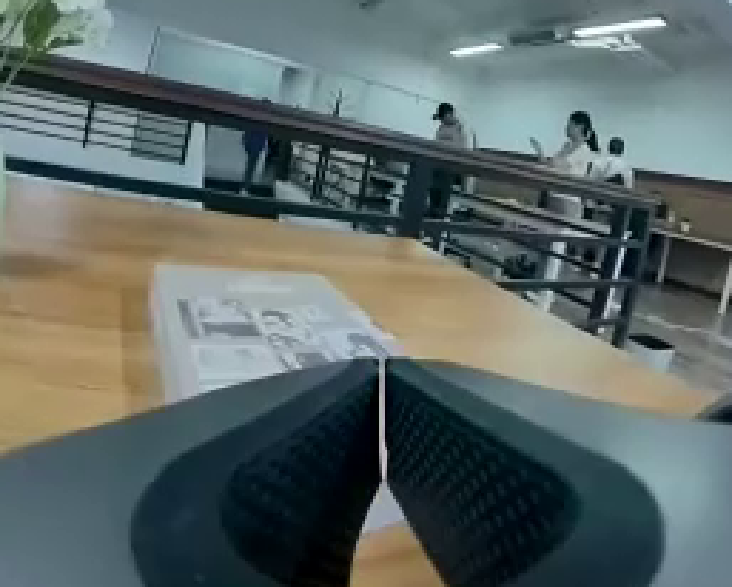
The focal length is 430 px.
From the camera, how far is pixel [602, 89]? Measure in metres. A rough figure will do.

Pixel [602, 89] has a depth from the camera of 5.22 m.

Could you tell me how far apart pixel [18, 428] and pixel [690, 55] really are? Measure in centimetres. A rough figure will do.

The distance separating pixel [18, 428] and pixel [690, 55] is roughly 662 cm.

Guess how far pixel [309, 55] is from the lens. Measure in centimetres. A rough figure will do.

Pixel [309, 55] appears at a camera distance of 573 cm.

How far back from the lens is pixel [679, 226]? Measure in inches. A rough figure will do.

Pixel [679, 226] has a depth from the camera of 177 in.

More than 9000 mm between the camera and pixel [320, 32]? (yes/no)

no

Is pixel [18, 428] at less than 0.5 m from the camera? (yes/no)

yes

